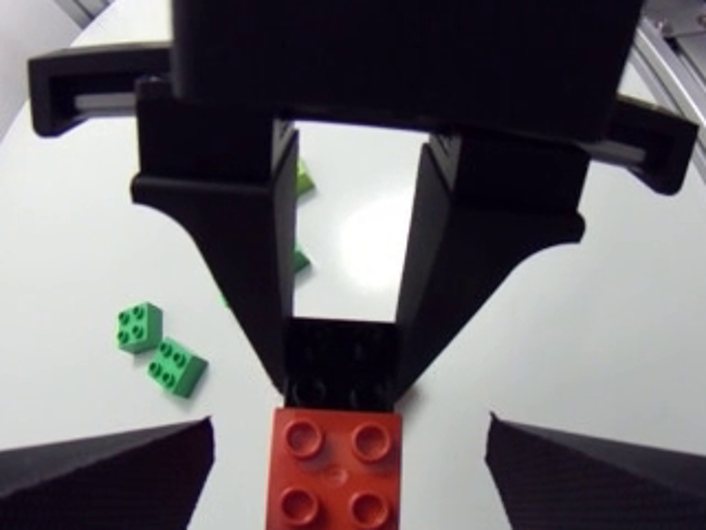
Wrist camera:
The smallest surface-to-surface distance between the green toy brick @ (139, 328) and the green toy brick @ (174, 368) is 1.9 centimeters.
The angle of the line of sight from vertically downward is 33°.
